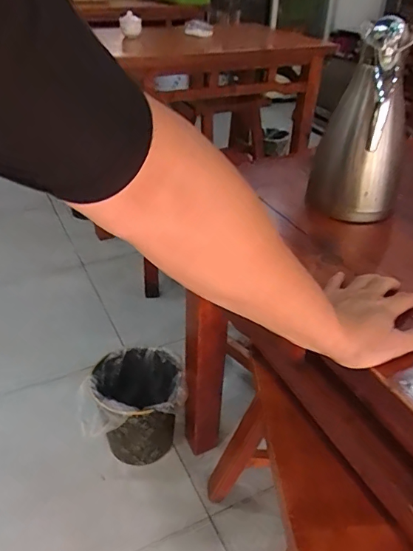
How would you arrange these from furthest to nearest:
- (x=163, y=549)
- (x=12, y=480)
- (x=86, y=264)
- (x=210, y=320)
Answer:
(x=86, y=264) → (x=12, y=480) → (x=163, y=549) → (x=210, y=320)

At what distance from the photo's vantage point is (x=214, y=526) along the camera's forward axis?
3.437 feet

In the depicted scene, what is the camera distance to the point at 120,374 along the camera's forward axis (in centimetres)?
117.9

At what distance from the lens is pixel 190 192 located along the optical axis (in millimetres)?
328

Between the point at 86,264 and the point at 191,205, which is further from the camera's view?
the point at 86,264

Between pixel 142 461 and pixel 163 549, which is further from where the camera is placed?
pixel 142 461

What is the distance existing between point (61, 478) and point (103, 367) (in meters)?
0.304

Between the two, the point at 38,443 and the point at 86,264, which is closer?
the point at 38,443

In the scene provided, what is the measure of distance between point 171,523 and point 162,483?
0.101 m

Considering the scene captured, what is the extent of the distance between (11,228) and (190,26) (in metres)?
1.256

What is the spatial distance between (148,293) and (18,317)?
0.531 meters

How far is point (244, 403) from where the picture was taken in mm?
1348

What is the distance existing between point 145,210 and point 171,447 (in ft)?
3.385

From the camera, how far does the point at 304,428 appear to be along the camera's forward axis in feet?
2.493

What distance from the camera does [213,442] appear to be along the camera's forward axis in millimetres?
1182

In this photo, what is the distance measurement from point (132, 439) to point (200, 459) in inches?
8.32

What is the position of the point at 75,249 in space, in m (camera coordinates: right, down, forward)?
(-0.581, -0.115, 2.053)

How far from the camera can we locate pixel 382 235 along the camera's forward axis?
0.676m

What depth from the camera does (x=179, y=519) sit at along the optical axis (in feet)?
3.486

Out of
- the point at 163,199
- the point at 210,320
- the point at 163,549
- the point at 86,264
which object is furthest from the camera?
the point at 86,264

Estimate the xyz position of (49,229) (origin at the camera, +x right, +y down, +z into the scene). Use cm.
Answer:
(-74.9, -21.8, 220.3)

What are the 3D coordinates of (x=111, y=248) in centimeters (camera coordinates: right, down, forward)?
(-40.9, -11.5, 200.0)

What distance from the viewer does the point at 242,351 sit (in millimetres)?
1311
